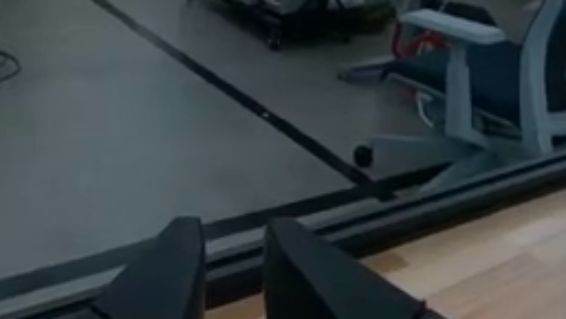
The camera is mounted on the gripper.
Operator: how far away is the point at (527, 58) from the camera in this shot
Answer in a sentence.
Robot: The range from the camera to the point at (527, 58) is 5.6 feet.
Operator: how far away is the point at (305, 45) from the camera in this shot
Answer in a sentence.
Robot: The range from the camera to the point at (305, 45) is 10.3 feet.
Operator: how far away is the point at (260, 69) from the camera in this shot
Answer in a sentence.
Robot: The range from the camera to the point at (260, 69) is 9.4 feet.
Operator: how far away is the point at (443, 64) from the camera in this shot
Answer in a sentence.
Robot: The range from the camera to the point at (443, 64) is 6.5 feet.
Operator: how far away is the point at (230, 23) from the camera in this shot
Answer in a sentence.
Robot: The range from the camera to the point at (230, 23) is 10.8 feet.
